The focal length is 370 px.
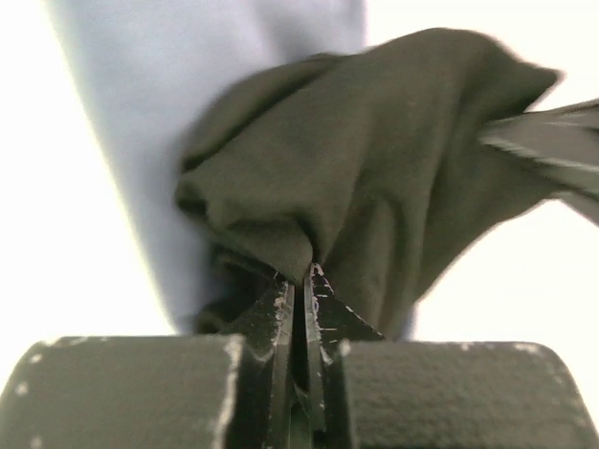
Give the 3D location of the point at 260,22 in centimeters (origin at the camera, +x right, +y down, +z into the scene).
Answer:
(-1.6, -8.4, 15.5)

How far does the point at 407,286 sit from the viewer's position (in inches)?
6.23

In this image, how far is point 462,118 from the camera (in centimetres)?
15.3

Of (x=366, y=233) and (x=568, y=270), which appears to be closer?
(x=366, y=233)

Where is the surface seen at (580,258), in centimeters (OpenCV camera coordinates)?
(25.2, 3.0, 32.7)

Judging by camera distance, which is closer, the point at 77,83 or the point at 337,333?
the point at 337,333

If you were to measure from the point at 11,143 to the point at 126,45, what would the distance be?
48mm

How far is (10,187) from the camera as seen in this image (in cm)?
11.8

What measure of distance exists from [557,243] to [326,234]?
0.998ft

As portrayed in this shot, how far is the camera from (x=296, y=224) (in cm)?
12.6

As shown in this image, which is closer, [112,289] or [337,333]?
[337,333]

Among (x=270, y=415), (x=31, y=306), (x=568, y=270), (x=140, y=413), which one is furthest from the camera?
(x=568, y=270)

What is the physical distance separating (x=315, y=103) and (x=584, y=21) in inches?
10.68

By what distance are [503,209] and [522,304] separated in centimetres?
25.9

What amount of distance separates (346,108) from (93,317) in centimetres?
11.8

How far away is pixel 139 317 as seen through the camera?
0.465ft

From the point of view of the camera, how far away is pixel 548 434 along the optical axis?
28mm

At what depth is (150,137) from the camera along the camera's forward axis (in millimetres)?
133

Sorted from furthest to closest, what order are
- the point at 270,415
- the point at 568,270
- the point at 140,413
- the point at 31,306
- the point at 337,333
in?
the point at 568,270 > the point at 31,306 > the point at 337,333 > the point at 270,415 > the point at 140,413

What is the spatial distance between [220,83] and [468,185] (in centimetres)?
11.0

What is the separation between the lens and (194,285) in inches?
5.73

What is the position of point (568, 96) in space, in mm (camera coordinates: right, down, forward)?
(212, -101, 287)

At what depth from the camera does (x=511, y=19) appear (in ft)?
0.949
